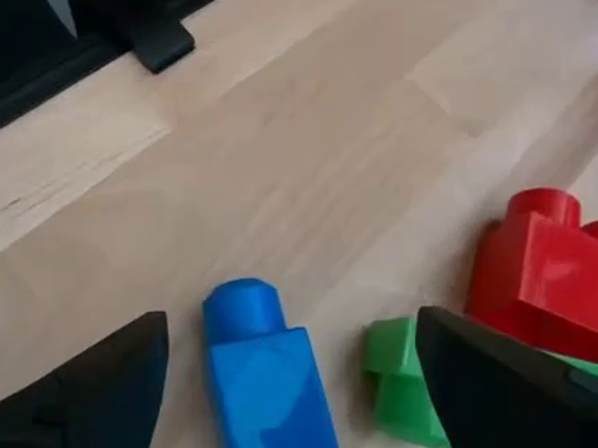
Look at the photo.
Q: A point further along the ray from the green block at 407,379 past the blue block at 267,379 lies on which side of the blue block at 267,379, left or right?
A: Left.
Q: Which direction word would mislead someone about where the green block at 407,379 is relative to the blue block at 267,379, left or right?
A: Left.
